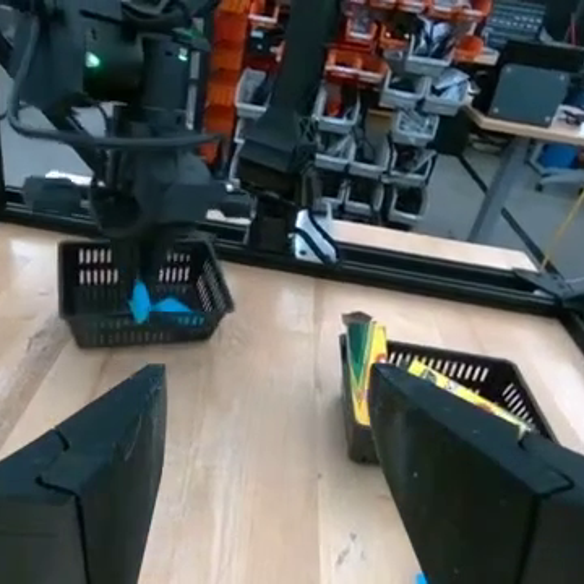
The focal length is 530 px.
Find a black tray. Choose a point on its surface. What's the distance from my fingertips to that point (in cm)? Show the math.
Where the fingertips would meet: at (268, 385), depth ≈ 10.9 cm
Black tray: at (96, 284), depth ≈ 53.3 cm
Forward = object depth − fingertip depth = 53.3 − 10.9 = 42.4 cm
Right of the fingertips ≈ -13.2 cm
Down from the fingertips ≈ -2.9 cm
Straight-line distance = √(forward² + right² + down²) = √(42.4² + (-13.2)² + (-2.9)²) = 44.5 cm
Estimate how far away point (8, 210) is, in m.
0.67
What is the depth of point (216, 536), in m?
0.35
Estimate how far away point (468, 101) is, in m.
2.20
